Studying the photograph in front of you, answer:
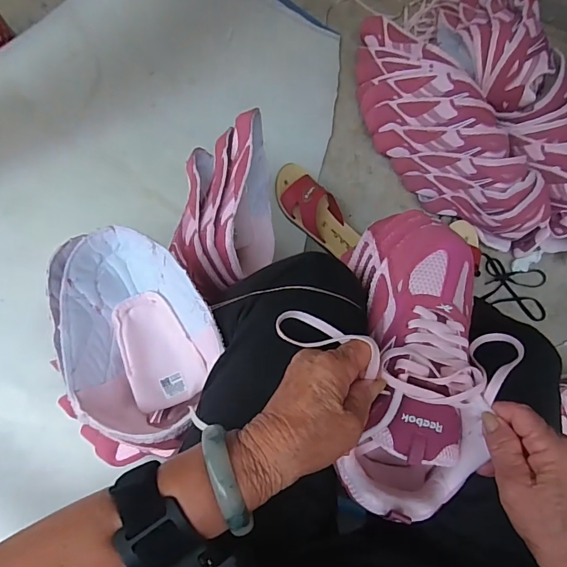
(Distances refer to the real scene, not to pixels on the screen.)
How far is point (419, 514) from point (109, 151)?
30.13 inches

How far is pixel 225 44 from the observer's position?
0.847 meters

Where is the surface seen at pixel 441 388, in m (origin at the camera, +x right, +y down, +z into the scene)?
(0.125, 0.084, 0.317)

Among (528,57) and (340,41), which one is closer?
(528,57)

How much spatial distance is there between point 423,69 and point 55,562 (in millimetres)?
848

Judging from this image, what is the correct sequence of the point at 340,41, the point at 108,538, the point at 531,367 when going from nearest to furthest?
the point at 108,538
the point at 531,367
the point at 340,41

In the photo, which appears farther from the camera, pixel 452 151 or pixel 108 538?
pixel 452 151

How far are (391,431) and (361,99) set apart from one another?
0.728m

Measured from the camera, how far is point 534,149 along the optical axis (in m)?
0.758

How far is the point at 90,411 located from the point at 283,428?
0.915ft

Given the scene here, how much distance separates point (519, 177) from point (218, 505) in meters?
0.726

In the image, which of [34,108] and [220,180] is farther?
[34,108]

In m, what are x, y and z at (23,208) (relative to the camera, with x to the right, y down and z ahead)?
(-0.439, -0.122, 0.790)

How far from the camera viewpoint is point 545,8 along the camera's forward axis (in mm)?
884

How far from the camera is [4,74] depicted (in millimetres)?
707

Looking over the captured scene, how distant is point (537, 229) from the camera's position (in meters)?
0.765

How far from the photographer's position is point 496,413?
0.303m

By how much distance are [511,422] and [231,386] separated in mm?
227

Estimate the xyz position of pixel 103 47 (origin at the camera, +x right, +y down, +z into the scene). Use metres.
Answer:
(-0.281, -0.372, 0.752)

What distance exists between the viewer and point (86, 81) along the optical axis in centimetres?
75.7

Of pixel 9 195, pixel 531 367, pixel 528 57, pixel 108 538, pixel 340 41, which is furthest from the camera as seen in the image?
pixel 340 41

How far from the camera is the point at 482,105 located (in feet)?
2.420

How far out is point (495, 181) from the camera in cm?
71.8
